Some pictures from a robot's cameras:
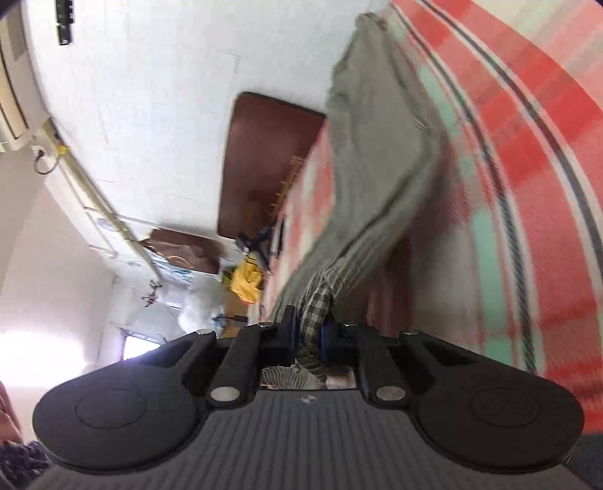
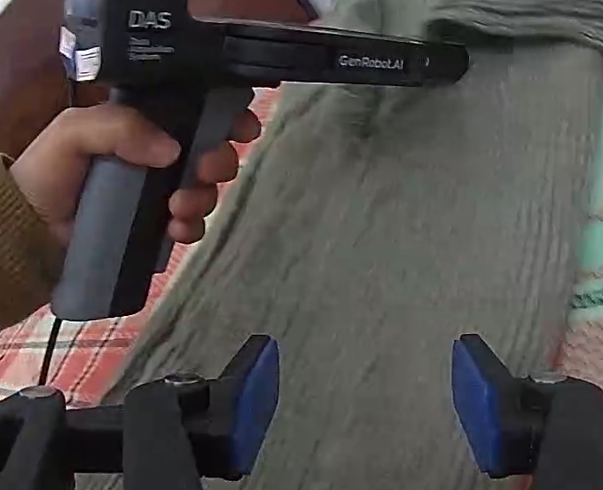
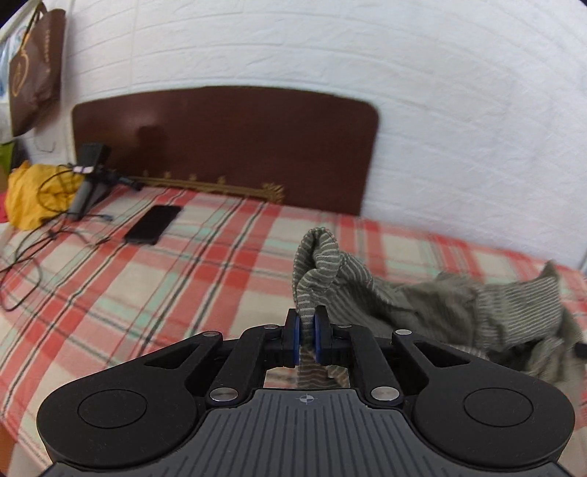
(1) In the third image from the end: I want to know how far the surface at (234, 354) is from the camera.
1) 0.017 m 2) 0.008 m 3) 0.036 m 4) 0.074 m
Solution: 4
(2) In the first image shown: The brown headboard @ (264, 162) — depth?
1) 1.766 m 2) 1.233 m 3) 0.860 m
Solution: 3
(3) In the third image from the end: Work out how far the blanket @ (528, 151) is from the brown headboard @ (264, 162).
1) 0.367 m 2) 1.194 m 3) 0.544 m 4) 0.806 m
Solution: 4
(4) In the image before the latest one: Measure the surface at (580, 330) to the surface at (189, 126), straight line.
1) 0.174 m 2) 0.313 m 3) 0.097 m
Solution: 1
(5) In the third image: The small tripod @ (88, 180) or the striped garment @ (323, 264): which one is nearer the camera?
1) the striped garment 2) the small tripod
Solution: 1
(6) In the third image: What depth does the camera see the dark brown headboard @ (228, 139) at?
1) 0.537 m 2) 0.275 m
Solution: 1
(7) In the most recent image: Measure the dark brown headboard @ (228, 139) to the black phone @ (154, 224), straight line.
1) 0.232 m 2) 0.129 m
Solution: 1
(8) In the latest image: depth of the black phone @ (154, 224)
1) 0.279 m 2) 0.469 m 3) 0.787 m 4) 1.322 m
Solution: 2
